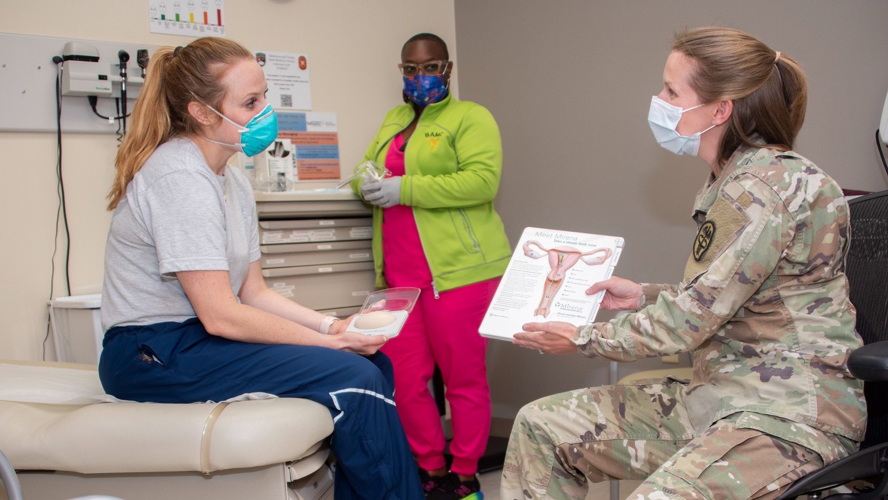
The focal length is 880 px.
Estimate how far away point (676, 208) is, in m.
2.86
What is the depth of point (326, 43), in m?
3.33
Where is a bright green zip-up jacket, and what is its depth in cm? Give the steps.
Location: (447, 190)
Edge pixels: (433, 104), (464, 284)
Apparent span = sqrt((464 - 433)^2 + (284 - 104)^2) = 183 px
Actual span: about 59.8 cm
Distance from the camera = focal length * actual span / apparent span = 880 * 59.8 / 183 = 287.6 cm
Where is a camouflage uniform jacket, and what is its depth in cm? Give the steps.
Location: (757, 302)
Edge pixels: (739, 411), (779, 152)
Apparent span = sqrt((779 - 739)^2 + (411 - 152)^2) = 262 px
Actual span: about 50.3 cm
Distance from the camera = focal length * actual span / apparent span = 880 * 50.3 / 262 = 168.9 cm
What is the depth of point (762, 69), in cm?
178.6
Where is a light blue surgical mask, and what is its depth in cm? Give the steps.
Location: (253, 132)
Edge pixels: (200, 136), (276, 127)
Apparent span = sqrt((276 - 200)^2 + (136 - 127)^2) = 77 px
Actual span: about 18.2 cm
Distance from the camera = focal length * actual span / apparent span = 880 * 18.2 / 77 = 208.0 cm
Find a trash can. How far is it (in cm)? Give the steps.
Location: (77, 328)
Edge pixels: (74, 295), (80, 362)
Apparent span = sqrt((80 - 74)^2 + (362 - 295)^2) = 67 px
Actual span: about 20.1 cm
Distance from the camera = focal length * actual span / apparent span = 880 * 20.1 / 67 = 264.0 cm
